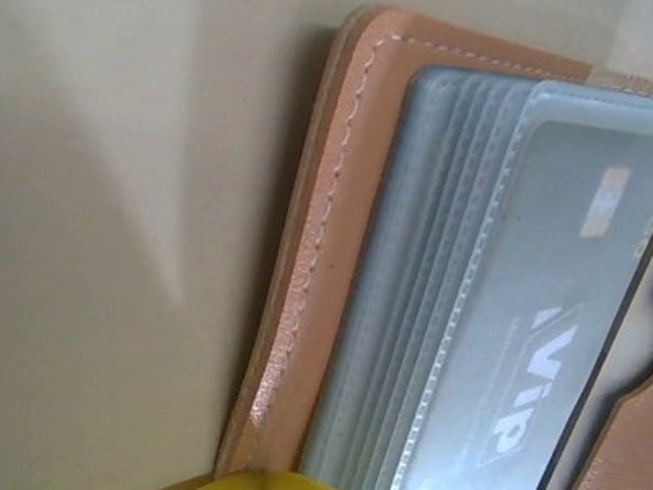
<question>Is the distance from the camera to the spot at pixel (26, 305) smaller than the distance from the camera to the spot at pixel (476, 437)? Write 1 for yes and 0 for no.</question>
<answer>1</answer>
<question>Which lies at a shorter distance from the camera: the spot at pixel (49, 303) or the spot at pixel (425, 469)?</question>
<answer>the spot at pixel (49, 303)</answer>
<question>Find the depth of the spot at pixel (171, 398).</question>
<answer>approximately 7.6 cm</answer>
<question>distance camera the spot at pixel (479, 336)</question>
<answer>approximately 9.4 cm</answer>
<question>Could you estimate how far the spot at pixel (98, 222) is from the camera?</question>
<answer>approximately 6.1 cm</answer>
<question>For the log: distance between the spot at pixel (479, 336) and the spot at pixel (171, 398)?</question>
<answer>approximately 4.4 cm</answer>
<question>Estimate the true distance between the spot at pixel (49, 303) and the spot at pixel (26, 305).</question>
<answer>approximately 0.2 cm</answer>
